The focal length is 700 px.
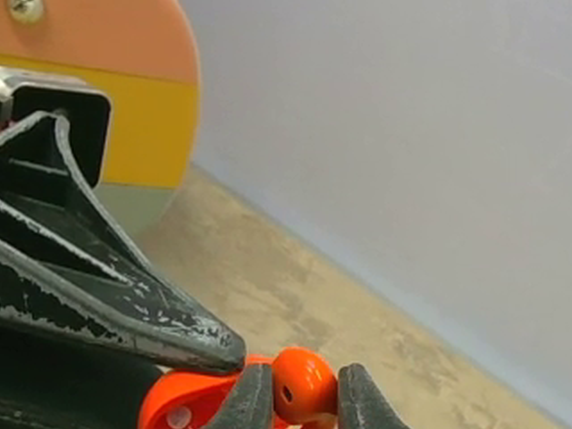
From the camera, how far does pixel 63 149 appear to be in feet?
0.698

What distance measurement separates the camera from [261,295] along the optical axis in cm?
60.0

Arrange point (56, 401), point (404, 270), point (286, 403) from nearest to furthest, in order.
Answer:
point (286, 403)
point (56, 401)
point (404, 270)

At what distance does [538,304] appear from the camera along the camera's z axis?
1.889 feet

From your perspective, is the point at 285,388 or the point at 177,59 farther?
the point at 177,59

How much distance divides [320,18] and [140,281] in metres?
0.522

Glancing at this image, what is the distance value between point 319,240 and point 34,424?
55.6 cm

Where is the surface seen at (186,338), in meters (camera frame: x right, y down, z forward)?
(-0.022, 0.028, 0.155)

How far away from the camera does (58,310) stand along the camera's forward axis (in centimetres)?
15.0

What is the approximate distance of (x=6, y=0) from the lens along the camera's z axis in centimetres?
42.4

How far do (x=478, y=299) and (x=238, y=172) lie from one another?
0.959 ft

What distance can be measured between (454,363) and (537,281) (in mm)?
97

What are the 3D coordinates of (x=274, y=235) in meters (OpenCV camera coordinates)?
(-0.011, 0.021, 0.691)

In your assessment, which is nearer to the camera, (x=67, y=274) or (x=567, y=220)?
(x=67, y=274)

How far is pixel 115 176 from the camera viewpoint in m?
0.499

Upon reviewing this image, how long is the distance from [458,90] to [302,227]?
21.6 cm

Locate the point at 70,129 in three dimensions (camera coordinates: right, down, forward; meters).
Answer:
(-0.081, -0.031, 0.273)

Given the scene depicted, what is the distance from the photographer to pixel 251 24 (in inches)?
28.03

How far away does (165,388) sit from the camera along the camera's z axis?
0.486 ft

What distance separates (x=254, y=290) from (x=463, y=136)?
0.218m

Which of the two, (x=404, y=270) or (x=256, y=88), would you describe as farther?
(x=256, y=88)

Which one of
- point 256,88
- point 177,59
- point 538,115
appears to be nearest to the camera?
point 177,59

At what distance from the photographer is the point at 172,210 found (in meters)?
0.680
